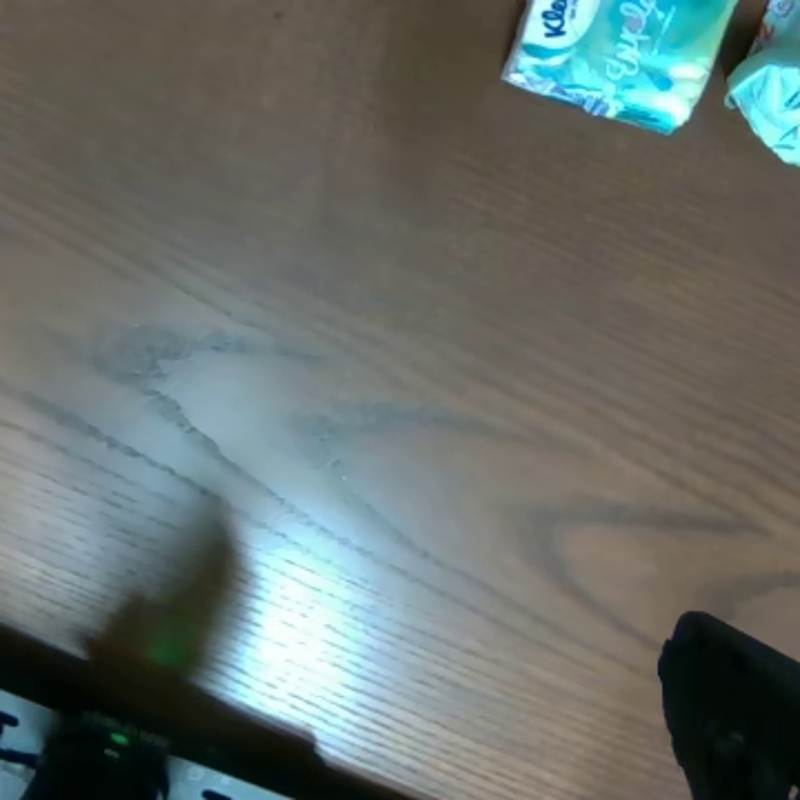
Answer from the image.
How would you describe where the teal pack is, relative to the fingers, on all three gripper axes? Tell me briefly.
11.9 centimetres to the right, 7.2 centimetres up and 22.6 centimetres forward, gripper frame.
